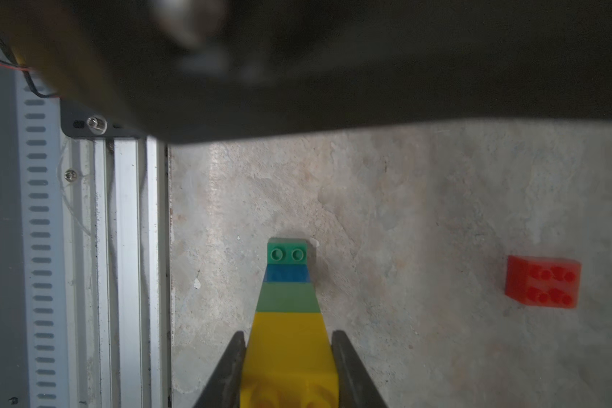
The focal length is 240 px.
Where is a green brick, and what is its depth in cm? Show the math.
Location: (288, 251)
Endpoints: (267, 251), (306, 251)
Span in the image = 306 - 267 = 39 px
True span ≈ 3.0 cm
Distance from the camera = focal length × true span / span in the image = 240 × 3.0 / 39 = 18.5 cm
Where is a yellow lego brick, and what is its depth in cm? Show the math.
Location: (290, 372)
Endpoints: (244, 360), (333, 360)
Span in the image = 333 - 244 = 89 px
True span ≈ 2.9 cm
Distance from the camera = focal length × true span / span in the image = 240 × 2.9 / 89 = 7.8 cm
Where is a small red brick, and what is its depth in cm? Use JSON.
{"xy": [541, 280], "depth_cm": 17.7}
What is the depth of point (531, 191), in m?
0.20
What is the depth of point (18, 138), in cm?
21.8
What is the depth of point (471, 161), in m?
0.20
